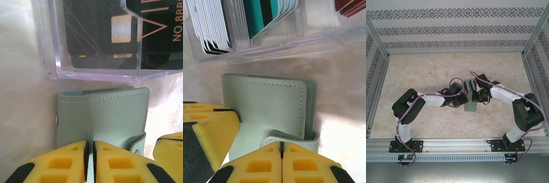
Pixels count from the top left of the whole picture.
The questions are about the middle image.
Input: Which way and how far, on each of its three axes, should the hand travel to reach the card holder at (266, 103)?
Output: left by 1.1 cm, up by 1.9 cm and forward by 2.5 cm
Input: What side-to-side motion aligns the claw with the snap strap at (291, 138)?
Output: right by 0.6 cm
Input: How far away does the snap strap at (291, 138) sit from the point where this was shot?
Output: 10.6 cm
